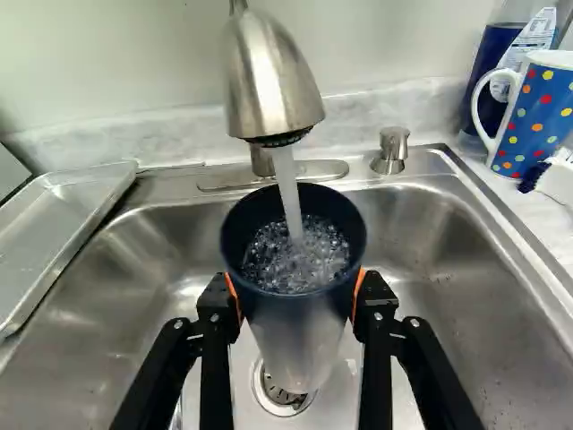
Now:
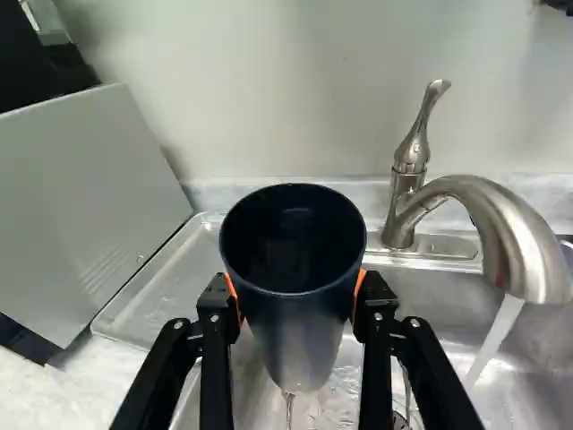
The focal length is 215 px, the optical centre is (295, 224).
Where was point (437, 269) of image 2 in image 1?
hidden
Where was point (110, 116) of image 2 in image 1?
out of view
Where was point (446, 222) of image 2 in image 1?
[324, 147]
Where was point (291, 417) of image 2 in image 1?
hidden
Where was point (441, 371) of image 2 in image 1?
on the gripper
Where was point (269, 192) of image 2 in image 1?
moved
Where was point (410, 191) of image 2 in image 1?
hidden
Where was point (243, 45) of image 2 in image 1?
out of view
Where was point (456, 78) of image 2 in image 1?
out of view
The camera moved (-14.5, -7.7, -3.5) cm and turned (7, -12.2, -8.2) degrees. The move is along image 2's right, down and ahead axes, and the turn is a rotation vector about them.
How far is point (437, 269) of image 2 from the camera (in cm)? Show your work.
Match in image 1: hidden, so can't triangulate
Estimated depth ≈ 36.4 cm
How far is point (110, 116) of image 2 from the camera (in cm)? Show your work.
Match in image 1: out of view, so can't triangulate
Estimated depth ≈ 35.5 cm
